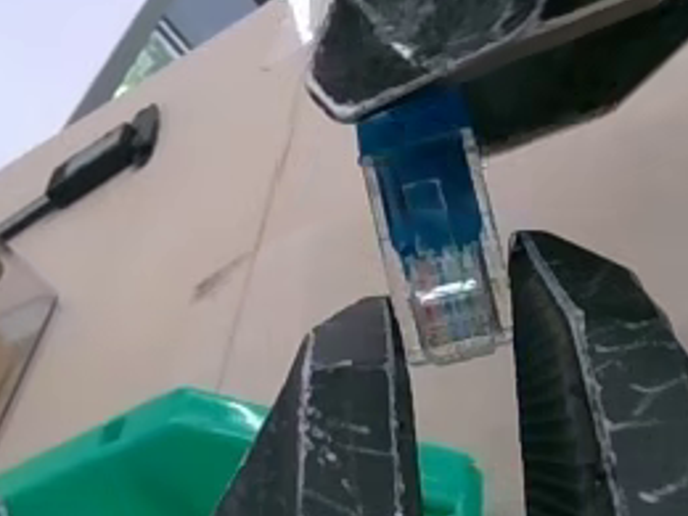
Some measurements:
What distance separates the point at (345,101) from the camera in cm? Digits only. 9.5
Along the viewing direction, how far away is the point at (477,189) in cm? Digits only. 9.8
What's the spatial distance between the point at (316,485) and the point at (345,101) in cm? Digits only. 4.1
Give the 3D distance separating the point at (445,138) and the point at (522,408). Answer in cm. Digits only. 2.6
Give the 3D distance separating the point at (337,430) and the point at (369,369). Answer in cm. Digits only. 0.7
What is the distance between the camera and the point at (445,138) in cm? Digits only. 9.7
